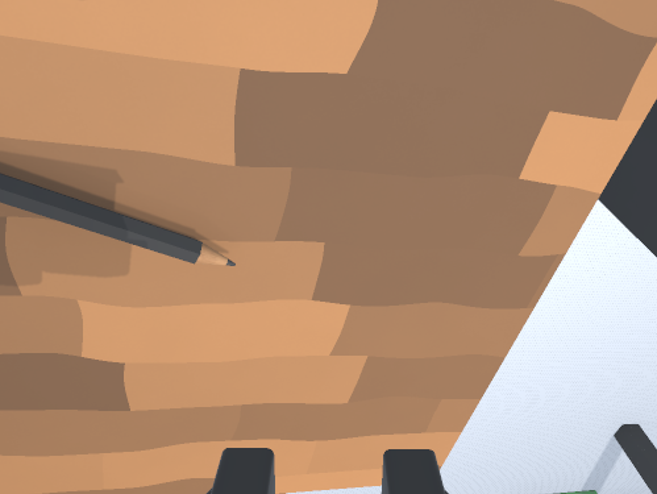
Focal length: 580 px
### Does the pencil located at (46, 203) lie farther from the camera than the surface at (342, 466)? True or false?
False

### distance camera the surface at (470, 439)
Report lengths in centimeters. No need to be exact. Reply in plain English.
Relative to the camera, the surface at (470, 439) sits at a depth of 168 centimeters.

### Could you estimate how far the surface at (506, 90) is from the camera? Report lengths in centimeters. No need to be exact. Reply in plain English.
The camera sees the surface at (506, 90) at a depth of 17 centimeters.

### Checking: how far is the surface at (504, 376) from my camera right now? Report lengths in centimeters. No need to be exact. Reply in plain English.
The surface at (504, 376) appears at a camera distance of 151 centimeters.

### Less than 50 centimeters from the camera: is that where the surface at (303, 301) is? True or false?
True

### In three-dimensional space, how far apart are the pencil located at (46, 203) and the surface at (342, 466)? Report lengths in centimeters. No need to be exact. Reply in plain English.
The estimated distance from the surface at (342, 466) to the pencil located at (46, 203) is 19 centimeters.

